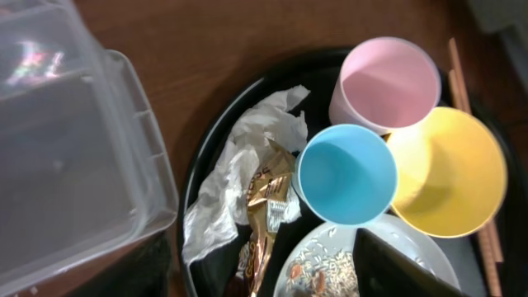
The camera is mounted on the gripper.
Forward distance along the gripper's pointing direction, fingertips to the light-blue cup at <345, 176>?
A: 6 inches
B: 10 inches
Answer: A
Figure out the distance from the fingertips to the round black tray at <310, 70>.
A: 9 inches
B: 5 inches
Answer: A
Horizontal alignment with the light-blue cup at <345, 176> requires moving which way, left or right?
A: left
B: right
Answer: B
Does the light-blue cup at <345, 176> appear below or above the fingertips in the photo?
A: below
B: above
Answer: B
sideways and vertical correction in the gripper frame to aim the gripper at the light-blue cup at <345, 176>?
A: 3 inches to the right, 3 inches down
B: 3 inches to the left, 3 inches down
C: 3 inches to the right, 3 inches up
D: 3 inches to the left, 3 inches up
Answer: A
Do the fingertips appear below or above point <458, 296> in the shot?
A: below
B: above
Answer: B
